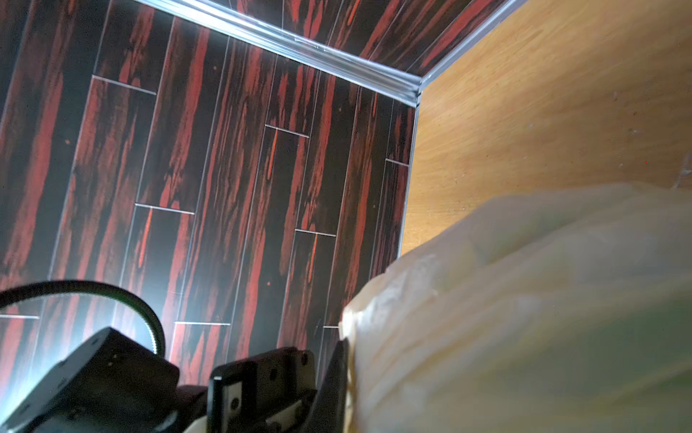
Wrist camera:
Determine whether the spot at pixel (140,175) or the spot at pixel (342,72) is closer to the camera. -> The spot at pixel (140,175)
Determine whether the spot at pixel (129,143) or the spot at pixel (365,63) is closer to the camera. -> The spot at pixel (129,143)
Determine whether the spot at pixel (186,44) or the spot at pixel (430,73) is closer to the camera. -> The spot at pixel (186,44)
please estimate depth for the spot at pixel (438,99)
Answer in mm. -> 566 mm
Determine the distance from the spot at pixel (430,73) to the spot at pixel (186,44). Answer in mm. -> 589 mm
